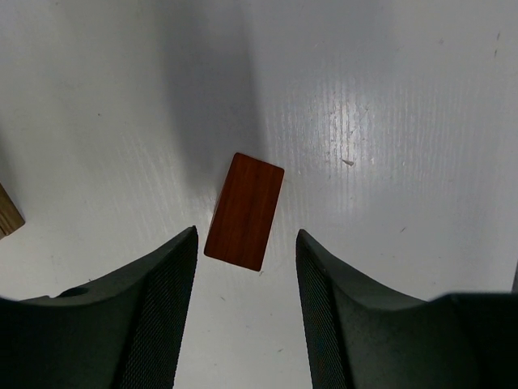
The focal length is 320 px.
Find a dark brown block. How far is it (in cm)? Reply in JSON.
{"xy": [245, 210], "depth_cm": 16.6}
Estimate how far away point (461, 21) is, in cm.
15.0
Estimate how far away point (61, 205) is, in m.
0.187
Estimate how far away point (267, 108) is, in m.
0.166
